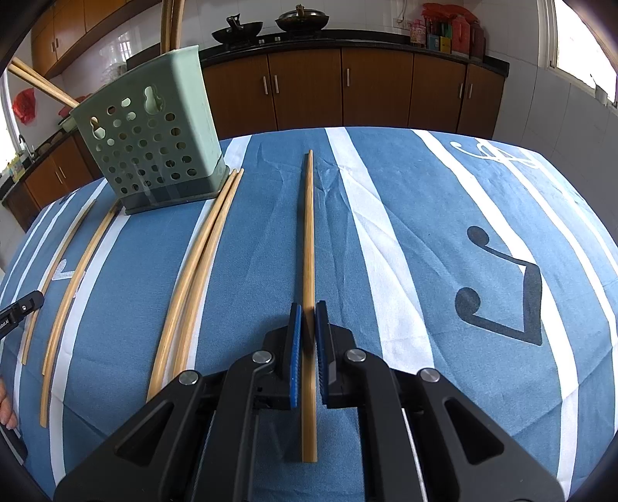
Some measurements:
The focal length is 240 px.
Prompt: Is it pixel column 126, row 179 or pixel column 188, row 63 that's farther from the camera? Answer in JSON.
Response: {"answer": "pixel column 126, row 179"}

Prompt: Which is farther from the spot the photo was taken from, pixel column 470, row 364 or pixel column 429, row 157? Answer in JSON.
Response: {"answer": "pixel column 429, row 157"}

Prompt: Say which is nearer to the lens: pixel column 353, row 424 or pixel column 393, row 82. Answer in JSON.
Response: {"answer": "pixel column 353, row 424"}

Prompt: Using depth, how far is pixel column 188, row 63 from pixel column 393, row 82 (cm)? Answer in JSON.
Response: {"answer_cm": 134.1}

